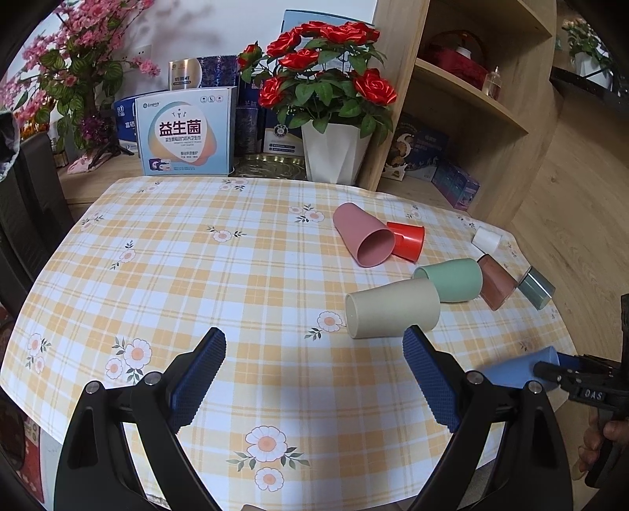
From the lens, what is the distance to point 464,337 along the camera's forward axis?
308 millimetres

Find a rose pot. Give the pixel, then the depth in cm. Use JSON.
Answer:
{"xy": [334, 153], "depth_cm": 49.4}

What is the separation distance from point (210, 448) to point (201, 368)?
16.8 cm

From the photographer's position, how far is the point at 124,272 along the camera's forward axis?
0.931ft

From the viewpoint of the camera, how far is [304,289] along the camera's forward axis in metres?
0.33

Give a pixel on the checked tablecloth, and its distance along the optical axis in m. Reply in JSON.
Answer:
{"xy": [236, 283], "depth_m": 0.315}

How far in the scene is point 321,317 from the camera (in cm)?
30.1

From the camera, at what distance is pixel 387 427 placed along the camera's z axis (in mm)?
207

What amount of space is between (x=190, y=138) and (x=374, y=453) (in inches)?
27.84

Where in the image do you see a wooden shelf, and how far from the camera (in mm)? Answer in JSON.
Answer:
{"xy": [472, 98], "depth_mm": 439}

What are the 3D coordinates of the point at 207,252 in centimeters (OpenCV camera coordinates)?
(-16.1, -1.2, 34.5)

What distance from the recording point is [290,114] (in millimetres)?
426

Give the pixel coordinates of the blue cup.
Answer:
(515, 372)

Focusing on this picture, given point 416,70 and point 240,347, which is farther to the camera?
point 416,70

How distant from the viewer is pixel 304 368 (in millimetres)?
247

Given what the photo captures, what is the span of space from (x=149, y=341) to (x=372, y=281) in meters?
0.32

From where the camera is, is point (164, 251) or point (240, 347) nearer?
point (240, 347)

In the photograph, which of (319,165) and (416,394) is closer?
(416,394)

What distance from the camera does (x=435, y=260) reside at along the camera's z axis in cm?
43.2

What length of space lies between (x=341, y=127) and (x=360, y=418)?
489mm

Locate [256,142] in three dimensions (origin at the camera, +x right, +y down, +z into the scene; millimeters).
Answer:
(-174, -368, 676)
